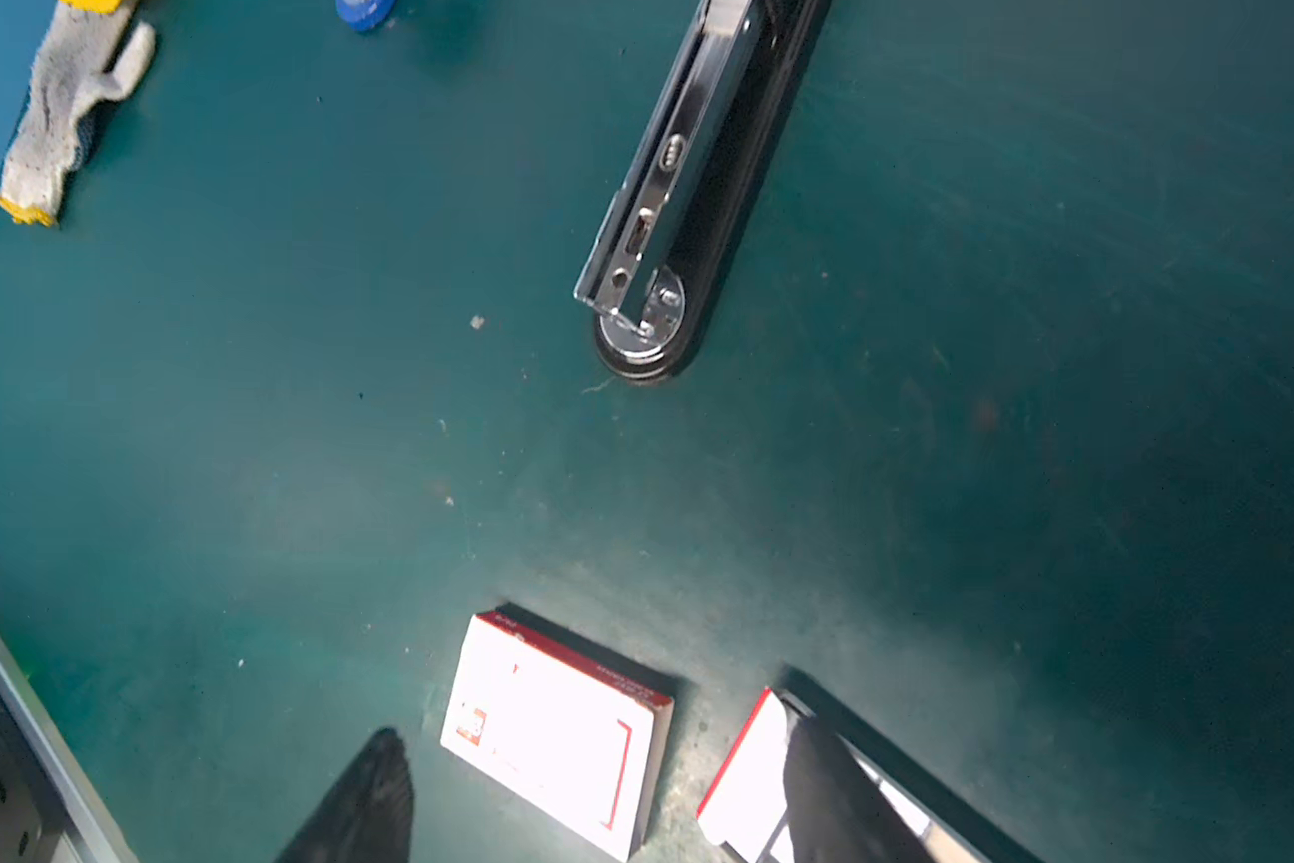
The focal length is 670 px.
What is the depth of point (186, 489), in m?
0.325
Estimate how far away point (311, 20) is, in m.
0.344
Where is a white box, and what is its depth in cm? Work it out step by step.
Position in the image: (549, 717)
Edges: (454, 683), (653, 783)
Size in the image = sqrt((653 - 454)^2 + (783 - 683)^2) = 223 px
True size: about 6.9 cm
Distance = focal length * true size / size in the image = 670 * 6.9 / 223 = 20.7 cm
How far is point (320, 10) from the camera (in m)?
0.342
